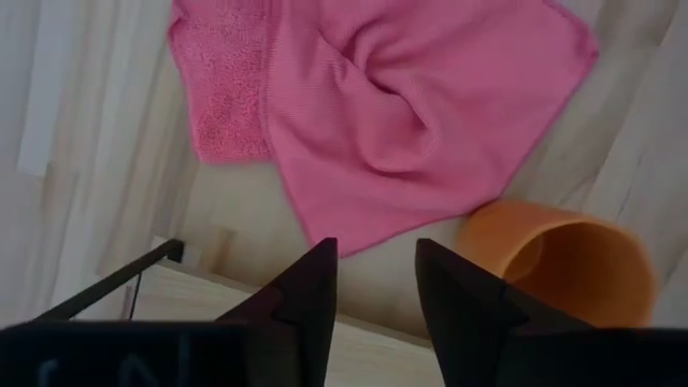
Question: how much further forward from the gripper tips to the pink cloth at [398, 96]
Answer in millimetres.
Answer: 156 mm

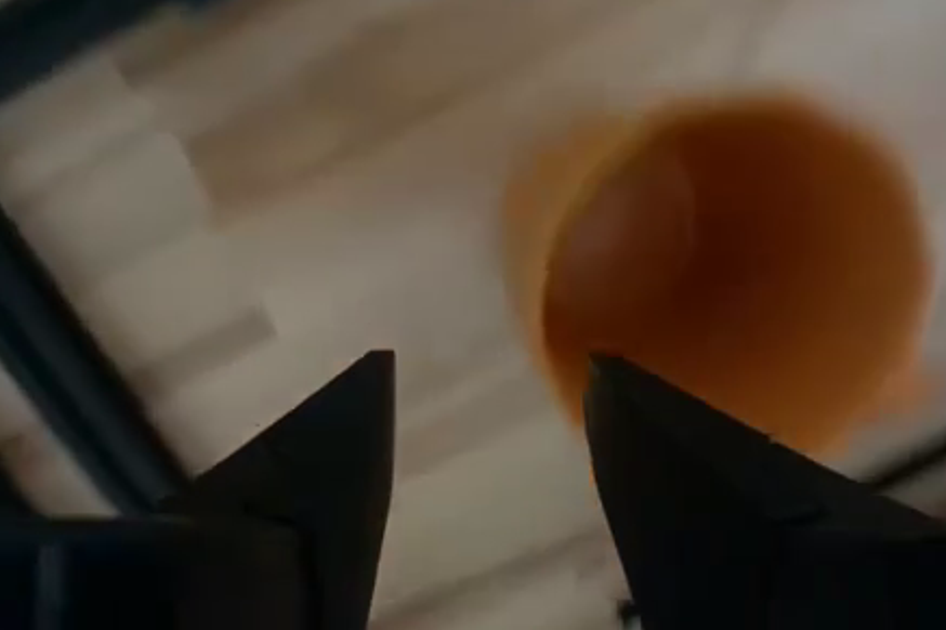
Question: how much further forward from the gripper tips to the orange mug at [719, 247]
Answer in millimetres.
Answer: 120 mm

